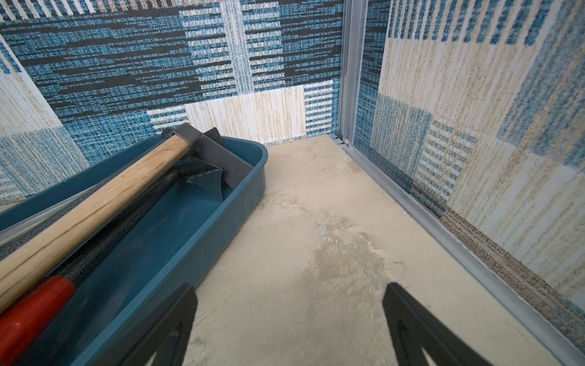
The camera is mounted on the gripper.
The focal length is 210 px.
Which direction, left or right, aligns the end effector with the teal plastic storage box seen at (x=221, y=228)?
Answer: Left.
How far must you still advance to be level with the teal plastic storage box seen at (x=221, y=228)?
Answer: About 11.7 cm.
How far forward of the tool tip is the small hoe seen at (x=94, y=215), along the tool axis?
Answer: About 8.2 cm.
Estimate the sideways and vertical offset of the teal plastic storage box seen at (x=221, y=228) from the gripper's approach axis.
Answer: Left by 7.5 cm, then down by 5.5 cm.
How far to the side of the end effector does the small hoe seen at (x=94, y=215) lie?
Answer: Left by 16.9 cm.
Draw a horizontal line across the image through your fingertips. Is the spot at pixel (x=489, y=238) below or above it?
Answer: Above.
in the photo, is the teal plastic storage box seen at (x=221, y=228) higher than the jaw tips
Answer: Yes.
